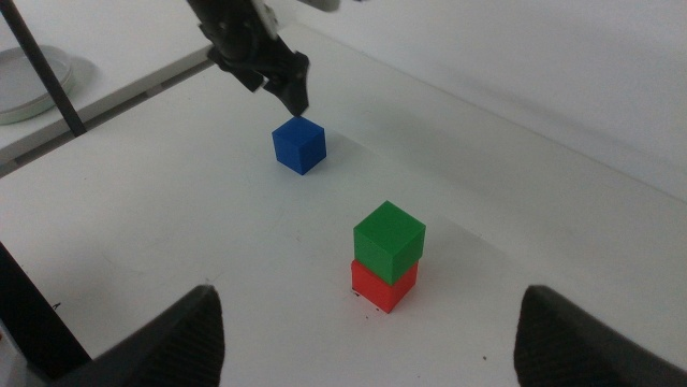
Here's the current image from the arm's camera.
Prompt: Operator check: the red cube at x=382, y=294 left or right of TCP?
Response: Right

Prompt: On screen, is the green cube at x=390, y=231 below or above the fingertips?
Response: Above

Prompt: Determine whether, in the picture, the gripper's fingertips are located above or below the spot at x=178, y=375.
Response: Above

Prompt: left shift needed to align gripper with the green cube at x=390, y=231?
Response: No

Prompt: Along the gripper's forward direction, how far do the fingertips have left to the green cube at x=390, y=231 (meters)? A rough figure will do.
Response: About 0.31m

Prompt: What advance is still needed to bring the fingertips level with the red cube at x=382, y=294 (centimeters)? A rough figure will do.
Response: About 33cm

